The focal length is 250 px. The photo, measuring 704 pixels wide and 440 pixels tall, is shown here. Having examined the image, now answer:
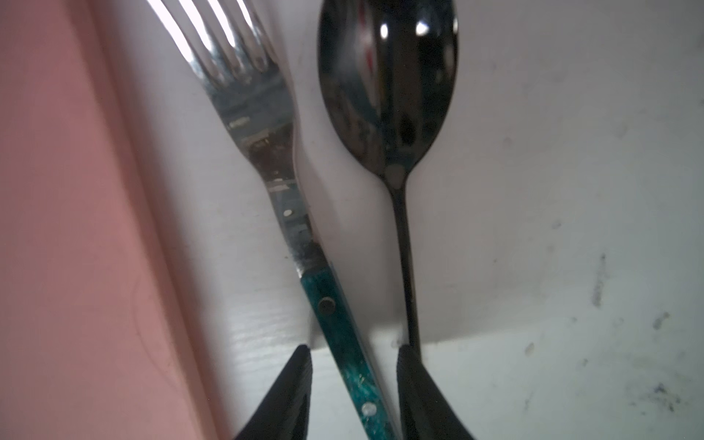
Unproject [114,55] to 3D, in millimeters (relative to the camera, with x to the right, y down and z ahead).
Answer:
(-73, -46, 75)

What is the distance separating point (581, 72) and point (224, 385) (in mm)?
173

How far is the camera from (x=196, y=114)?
0.266ft

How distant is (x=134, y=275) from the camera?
0.09 meters

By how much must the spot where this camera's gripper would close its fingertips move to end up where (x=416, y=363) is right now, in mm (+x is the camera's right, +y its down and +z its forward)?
(21, -5, -13)

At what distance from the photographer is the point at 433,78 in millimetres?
68

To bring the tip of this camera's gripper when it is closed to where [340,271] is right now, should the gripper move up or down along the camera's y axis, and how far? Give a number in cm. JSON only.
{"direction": "up", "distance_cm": 3.1}

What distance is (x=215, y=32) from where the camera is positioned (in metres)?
0.07

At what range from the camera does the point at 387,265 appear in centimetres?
9.5

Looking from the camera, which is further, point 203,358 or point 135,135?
point 203,358

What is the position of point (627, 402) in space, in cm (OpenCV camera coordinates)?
(12.5, 7.8, 11.1)

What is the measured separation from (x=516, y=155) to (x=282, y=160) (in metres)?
0.08

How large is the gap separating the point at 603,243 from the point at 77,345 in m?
0.21

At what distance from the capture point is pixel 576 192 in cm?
9.0

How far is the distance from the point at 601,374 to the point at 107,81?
21.4 cm

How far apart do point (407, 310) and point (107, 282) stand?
113 millimetres

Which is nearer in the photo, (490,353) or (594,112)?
(594,112)

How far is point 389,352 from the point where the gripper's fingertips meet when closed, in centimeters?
1.7

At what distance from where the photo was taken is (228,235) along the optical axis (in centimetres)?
9.1

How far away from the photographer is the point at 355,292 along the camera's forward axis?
3.82 inches

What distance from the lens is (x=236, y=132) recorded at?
0.08 meters

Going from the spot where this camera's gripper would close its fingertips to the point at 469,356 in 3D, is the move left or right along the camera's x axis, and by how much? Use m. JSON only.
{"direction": "right", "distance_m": 0.049}

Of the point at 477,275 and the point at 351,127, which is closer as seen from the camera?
the point at 351,127

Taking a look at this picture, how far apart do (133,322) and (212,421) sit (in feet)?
0.17

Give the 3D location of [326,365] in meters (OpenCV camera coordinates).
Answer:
(-0.011, 0.058, 0.104)
